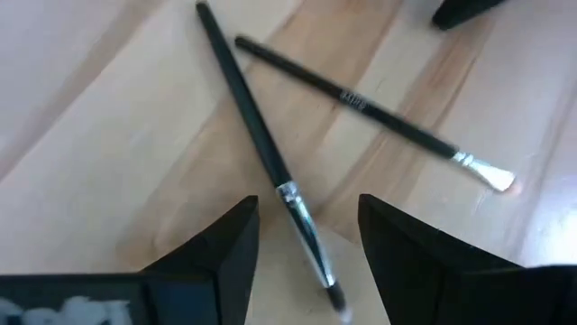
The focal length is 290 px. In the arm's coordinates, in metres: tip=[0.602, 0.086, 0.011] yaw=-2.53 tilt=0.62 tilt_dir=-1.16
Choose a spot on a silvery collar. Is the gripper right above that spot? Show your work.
Silvery collar: pixel (290, 194)
Going straight down, the gripper lands at: (310, 211)
Offset right in the image ≈ -0.008 m
Offset up in the image ≈ 0.007 m
Image right, in the arm's axes = (cos(yaw), sin(yaw)) = (cos(-2.53), sin(-2.53)) = (-0.819, -0.574)
Image up, in the arm's axes = (-sin(yaw), cos(yaw)) = (0.574, -0.819)
Move = offset right × image right + offset up × image up = -0.008 × (-0.819, -0.574) + 0.007 × (0.574, -0.819) = (0.011, -0.001) m
Target = tip + move = (0.602, 0.086) + (0.011, -0.001) = (0.613, 0.085) m
Distance to move = √(0.011² + (-0.001)²) = 0.011 m
Lined up (within 0.02 m)? 0.011 < 0.02, so yes
